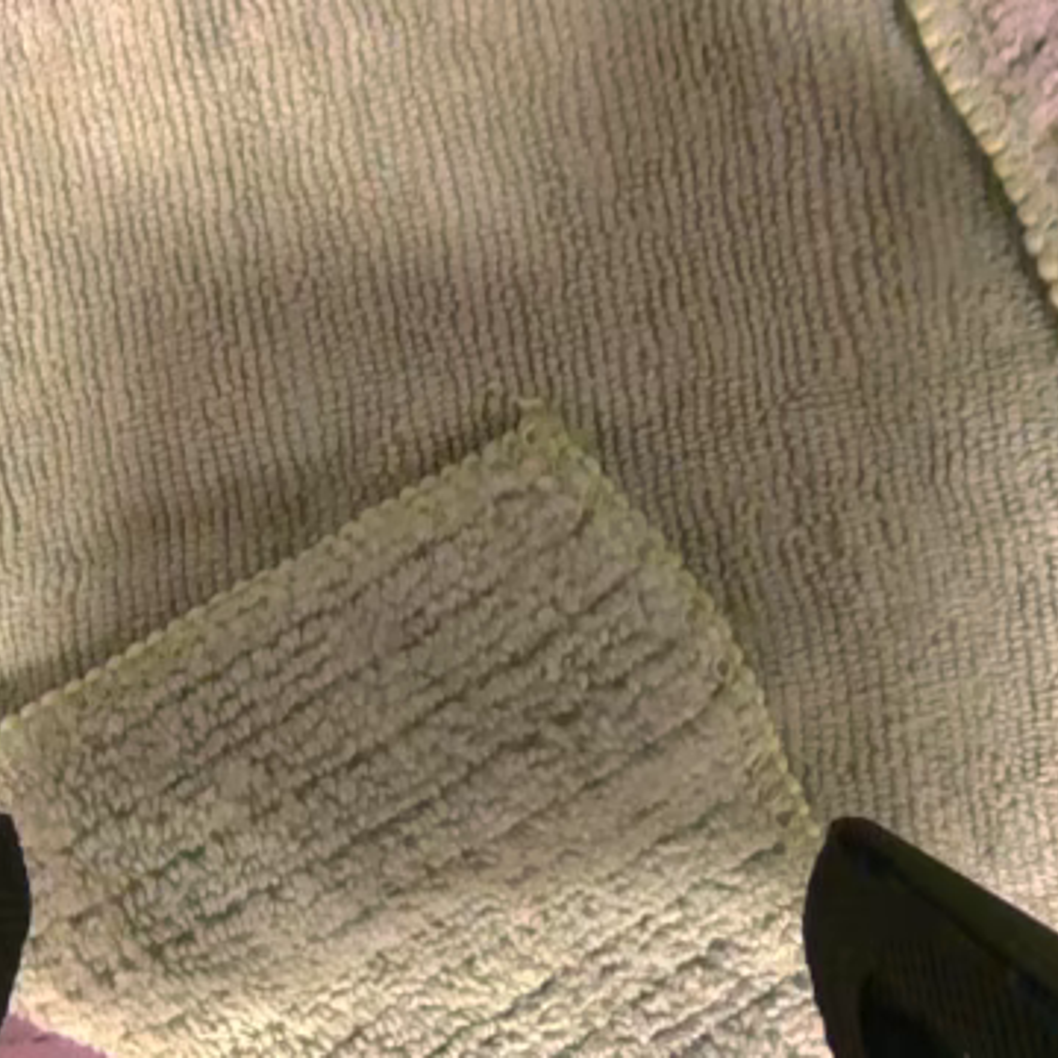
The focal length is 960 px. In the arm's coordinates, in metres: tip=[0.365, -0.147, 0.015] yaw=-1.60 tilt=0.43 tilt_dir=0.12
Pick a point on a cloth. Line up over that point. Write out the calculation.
Cloth: at (160, 263)
Where the gripper would land: (411, 808)
Gap right in the image ≈ -0.032 m
Gap up in the image ≈ 0.065 m
Image right, in the arm's axes = (cos(yaw), sin(yaw)) = (cos(-1.60), sin(-1.60)) = (-0.029, -1.000)
Image up, in the arm's axes = (-sin(yaw), cos(yaw)) = (1.000, -0.029)
Move = gap right × image right + gap up × image up = -0.032 × (-0.029, -1.000) + 0.065 × (1.000, -0.029) = (0.066, 0.030) m
New position = tip + move = (0.365, -0.147) + (0.066, 0.030) = (0.431, -0.117) m
Length of the move = √(0.066² + 0.030²) = 0.072 m
Lined up to begin with (within 0.02 m)? 0.072 ≥ 0.02, so no
